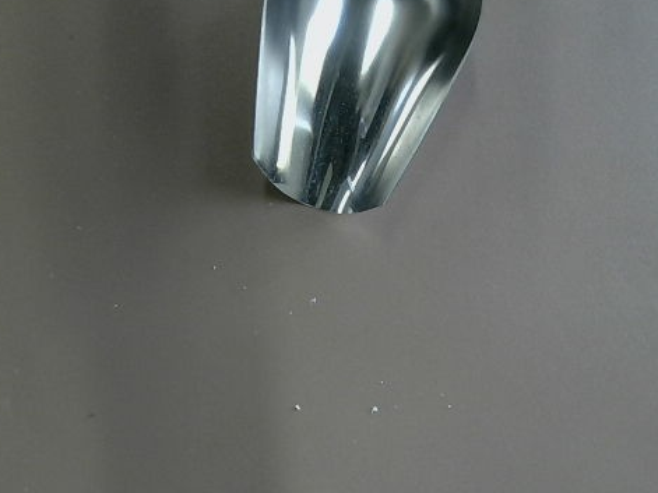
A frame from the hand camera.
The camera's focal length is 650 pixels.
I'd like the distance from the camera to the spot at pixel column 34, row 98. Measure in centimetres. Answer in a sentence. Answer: The spot at pixel column 34, row 98 appears at a camera distance of 33.9 cm.
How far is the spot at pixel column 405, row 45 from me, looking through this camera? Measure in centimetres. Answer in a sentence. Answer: The distance from the camera to the spot at pixel column 405, row 45 is 30.2 cm.
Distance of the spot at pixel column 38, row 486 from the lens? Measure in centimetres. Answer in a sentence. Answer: The spot at pixel column 38, row 486 lies at roughly 34.1 cm from the camera.
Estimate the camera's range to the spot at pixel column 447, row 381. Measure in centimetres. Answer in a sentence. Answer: The range from the camera to the spot at pixel column 447, row 381 is 33.0 cm.
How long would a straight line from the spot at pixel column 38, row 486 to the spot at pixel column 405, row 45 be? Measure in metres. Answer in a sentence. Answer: In the real scene, the spot at pixel column 38, row 486 and the spot at pixel column 405, row 45 are separated by 0.290 m, point to point.
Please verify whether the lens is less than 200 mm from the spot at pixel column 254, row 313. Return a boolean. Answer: false
